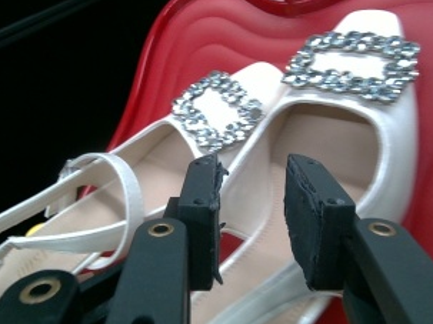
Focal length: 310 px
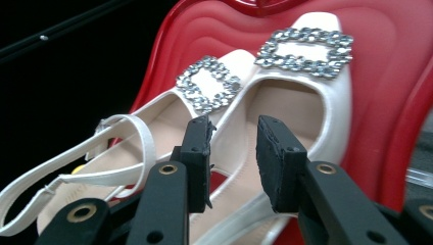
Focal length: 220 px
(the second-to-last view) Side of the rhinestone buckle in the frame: right.
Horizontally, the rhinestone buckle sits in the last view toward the right.
